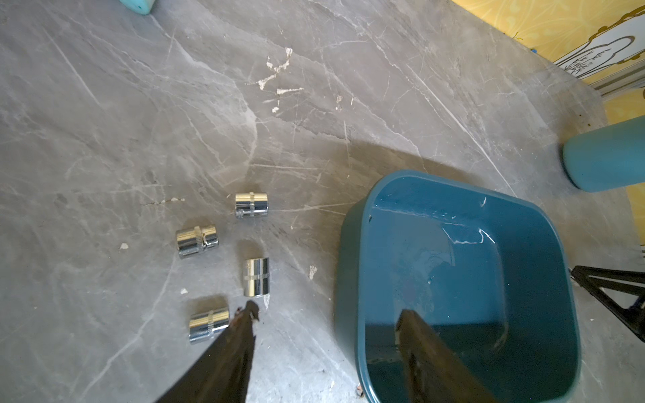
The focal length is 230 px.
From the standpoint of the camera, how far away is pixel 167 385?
0.150m

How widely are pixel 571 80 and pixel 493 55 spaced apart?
27.4 cm

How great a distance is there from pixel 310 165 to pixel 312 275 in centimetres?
9.6

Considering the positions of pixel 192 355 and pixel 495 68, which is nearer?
pixel 192 355

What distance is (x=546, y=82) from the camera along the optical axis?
450mm

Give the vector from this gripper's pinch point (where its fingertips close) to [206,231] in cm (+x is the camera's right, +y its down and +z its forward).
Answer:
(-8.4, -2.6, 6.6)

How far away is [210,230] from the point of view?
0.163 meters

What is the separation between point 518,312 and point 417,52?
12.98 inches

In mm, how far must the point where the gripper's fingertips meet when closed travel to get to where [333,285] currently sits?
113

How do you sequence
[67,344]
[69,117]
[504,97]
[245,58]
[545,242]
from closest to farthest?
1. [67,344]
2. [69,117]
3. [245,58]
4. [545,242]
5. [504,97]

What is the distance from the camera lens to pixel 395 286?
0.729ft

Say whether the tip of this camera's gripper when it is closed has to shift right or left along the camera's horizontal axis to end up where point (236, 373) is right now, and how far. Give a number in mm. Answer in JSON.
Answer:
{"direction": "left", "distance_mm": 31}

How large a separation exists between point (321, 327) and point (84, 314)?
162 mm

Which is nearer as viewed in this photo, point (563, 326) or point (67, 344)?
point (67, 344)

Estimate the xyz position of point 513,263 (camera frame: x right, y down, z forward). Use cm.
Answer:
(22.4, 7.6, 26.6)

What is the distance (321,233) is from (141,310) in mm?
141

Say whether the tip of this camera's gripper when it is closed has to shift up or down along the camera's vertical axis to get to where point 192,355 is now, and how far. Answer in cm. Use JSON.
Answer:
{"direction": "down", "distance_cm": 5.5}

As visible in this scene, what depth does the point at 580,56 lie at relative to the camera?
499mm

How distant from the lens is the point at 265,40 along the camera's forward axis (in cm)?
23.1

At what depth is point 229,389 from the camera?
7.5cm

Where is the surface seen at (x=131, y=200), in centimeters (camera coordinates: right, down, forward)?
(-13.9, 0.3, 16.3)

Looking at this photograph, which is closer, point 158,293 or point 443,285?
point 158,293

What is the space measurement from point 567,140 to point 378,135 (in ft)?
1.422

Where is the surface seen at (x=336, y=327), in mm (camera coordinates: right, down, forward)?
(11, 103, 188)

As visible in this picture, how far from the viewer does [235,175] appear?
0.193m

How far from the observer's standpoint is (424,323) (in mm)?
82

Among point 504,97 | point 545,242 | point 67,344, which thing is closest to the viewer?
point 67,344
